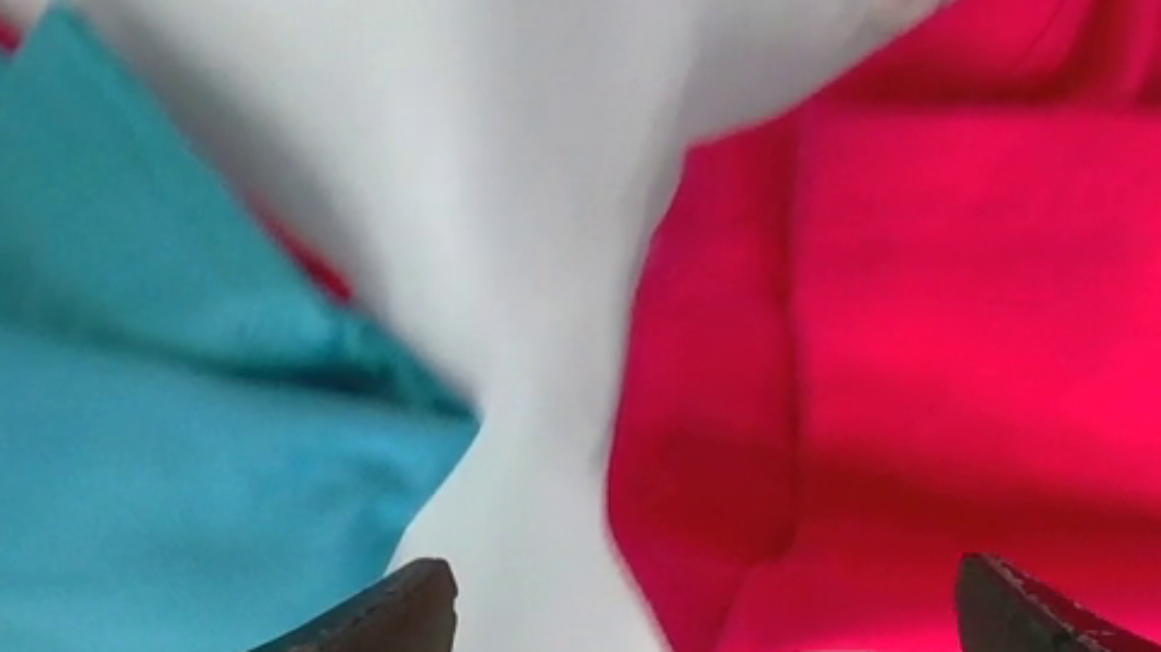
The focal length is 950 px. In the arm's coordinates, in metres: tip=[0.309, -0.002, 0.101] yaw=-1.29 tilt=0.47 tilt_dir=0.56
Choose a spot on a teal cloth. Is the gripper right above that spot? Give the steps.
Teal cloth: pixel (185, 454)
Going straight down, the gripper lands at: (752, 400)
Offset right in the image ≈ -0.115 m
Offset up in the image ≈ -0.002 m
Image right, in the arm's axes = (cos(yaw), sin(yaw)) = (cos(-1.29), sin(-1.29)) = (0.277, -0.961)
Image up, in the arm's axes = (-sin(yaw), cos(yaw)) = (0.961, 0.277)
Move = offset right × image right + offset up × image up = -0.115 × (0.277, -0.961) + (-0.002) × (0.961, 0.277) = (-0.034, 0.110) m
Target = tip + move = (0.309, -0.002) + (-0.034, 0.110) = (0.275, 0.108) m
Distance to move = √((-0.034)² + 0.110²) = 0.115 m
Lined up (within 0.02 m)? 0.115 ≥ 0.02, so no
